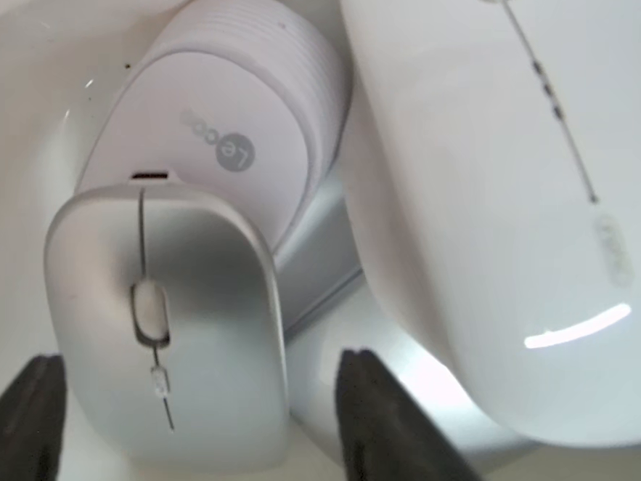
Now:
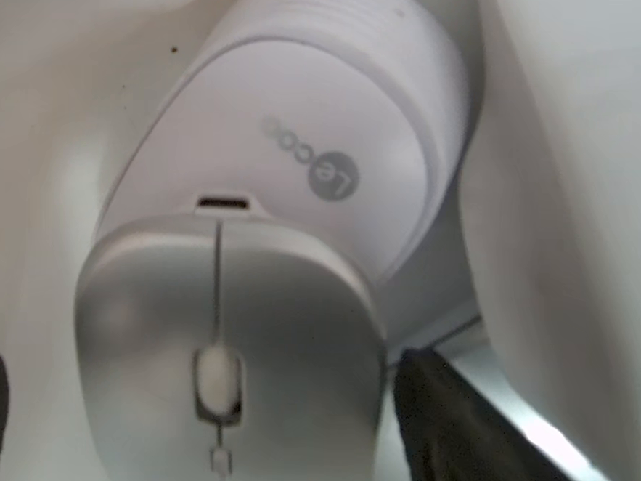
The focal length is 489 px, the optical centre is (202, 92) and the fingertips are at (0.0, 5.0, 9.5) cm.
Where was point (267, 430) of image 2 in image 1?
[192, 348]
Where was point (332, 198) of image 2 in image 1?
[235, 170]
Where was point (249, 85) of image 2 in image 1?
[169, 87]
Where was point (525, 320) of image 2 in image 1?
[384, 255]
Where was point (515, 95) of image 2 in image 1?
[357, 83]
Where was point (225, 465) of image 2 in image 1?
[163, 382]
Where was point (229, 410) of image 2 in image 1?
[160, 334]
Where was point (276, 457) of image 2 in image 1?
[203, 371]
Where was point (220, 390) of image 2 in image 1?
[152, 317]
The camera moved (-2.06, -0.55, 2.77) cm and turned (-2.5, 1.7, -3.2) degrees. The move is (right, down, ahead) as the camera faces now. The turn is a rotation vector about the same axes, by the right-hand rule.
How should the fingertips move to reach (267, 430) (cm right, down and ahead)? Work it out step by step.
In image 1: (192, 348)
Lens distortion: small
Corrected for the turn = (192, 348) rotated by (2.5, -1.7, 3.2) degrees = (164, 320)
Disparity in y = 320 − 430 = -110 px
Pixels from centre = 320 − 92 = 228 px
Depth = (focal length × move down − pixels from centre × move ahead) / disparity = (489 × (-0.55) − 228 × 2.77) / (-110) = (-268.95 − 631.56) / (-110) = -900.51 / (-110) = 8.2 cm
Right of the camera ≈ 1.1 cm
Down from the camera ≈ 5.3 cm
From the fingertips = (right, down, depth) − fingertips = (1.1, 5.3, 8.2) − (0.0, 5.0, 9.5) = (1.1, 0.3, -1.3) cm
If I closed now, would that point be between the fingertips? yes
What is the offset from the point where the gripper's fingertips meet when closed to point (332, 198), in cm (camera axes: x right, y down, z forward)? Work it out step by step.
In image 1: (235, 170)
Lens distortion: small
Corrected for the turn = (235, 170) rotated by (2.5, -1.7, 3.2) degrees = (217, 149)
Disparity in x = 217 − 332 = -115 px
Pixels from centre = 217 − 202 = 15 px
Depth = (focal length × move right − pixels from centre × move ahead) / disparity = (489 × (-2.06) − 15 × 2.77) / (-115) = (-1007.34 − 41.55) / (-115) = -1048.89 / (-115) = 9.1 cm
Right of the camera = (x − centre x) × depth / focal length = (332 − 202) × 9.1 / 489 = 2.4 cm
Down from the camera = (y − centre y) × depth / focal length = (198 − 92) × 9.1 / 489 = 2.0 cm
From the fingertips = (right, down, depth) − fingertips = (2.4, 2.0, 9.1) − (0.0, 5.0, 9.5) = (2.4, -3.0, -0.4) cm
If I closed now, would that point be between the fingertips? no
